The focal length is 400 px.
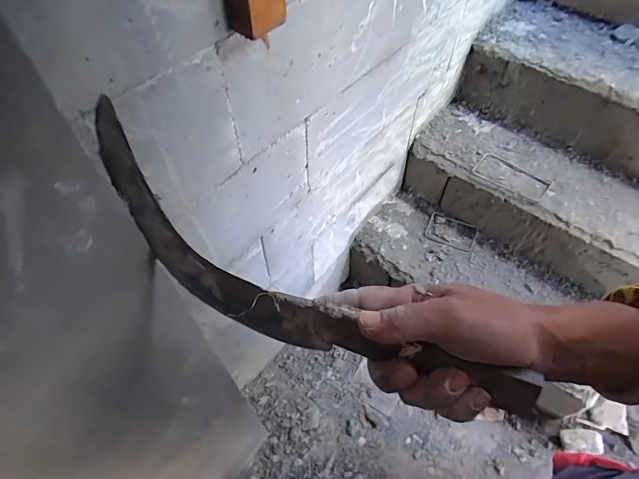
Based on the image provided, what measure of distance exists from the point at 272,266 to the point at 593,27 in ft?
3.677

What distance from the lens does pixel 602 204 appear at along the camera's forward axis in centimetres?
104.2

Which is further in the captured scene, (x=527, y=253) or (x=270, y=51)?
(x=527, y=253)

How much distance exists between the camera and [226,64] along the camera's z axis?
1.634 ft

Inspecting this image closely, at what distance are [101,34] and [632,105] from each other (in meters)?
1.186

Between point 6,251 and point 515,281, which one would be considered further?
point 515,281

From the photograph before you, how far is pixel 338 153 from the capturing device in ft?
2.828

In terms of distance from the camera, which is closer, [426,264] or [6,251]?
[6,251]

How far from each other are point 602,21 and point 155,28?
1254 millimetres

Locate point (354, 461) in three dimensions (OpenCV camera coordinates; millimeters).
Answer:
(96, 606, 1082)

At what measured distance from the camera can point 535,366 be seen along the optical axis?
0.249 meters

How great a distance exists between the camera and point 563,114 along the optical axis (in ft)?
3.579

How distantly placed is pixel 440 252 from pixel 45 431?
104.1 centimetres

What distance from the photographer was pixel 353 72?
2.424ft

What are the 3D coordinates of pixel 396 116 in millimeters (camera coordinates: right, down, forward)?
(193, -310, 998)

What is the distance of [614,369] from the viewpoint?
0.879ft

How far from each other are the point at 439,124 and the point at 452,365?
1.095 metres

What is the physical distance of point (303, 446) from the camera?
43.00 inches

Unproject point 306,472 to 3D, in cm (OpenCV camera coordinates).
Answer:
(-3.6, 62.5, 105.9)

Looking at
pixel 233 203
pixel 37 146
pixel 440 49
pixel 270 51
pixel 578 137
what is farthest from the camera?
pixel 578 137

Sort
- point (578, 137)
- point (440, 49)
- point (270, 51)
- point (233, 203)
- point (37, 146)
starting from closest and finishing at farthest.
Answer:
point (37, 146), point (270, 51), point (233, 203), point (440, 49), point (578, 137)

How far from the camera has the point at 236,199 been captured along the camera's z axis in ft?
2.192

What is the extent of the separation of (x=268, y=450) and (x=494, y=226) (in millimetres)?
904
